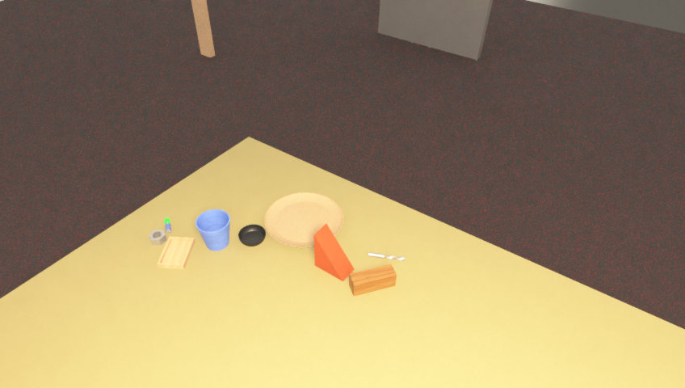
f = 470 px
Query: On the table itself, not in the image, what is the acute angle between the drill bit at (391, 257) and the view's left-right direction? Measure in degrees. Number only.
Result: 9
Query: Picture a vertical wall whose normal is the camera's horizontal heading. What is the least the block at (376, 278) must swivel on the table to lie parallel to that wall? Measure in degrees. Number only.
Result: 18
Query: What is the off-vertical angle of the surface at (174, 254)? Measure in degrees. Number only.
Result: 90
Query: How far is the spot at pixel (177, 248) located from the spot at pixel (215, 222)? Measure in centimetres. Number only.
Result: 11.7
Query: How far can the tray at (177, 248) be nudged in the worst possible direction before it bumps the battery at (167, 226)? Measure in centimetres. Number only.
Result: 2.5
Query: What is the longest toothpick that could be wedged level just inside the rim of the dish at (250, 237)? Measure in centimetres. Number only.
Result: 7.0
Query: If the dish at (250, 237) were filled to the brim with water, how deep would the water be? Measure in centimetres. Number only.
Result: 1.8
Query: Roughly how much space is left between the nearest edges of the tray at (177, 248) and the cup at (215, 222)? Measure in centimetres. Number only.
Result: 2.8
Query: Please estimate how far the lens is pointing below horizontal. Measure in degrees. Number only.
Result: 40
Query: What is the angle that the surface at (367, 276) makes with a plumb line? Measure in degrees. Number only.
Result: 90
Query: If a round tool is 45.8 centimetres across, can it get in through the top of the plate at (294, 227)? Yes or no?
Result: no
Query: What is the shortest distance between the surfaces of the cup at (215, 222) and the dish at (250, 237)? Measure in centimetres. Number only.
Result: 2.3
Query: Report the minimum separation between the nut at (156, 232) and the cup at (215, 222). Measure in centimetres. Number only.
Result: 10.2
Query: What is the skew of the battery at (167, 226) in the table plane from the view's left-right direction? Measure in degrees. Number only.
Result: 68
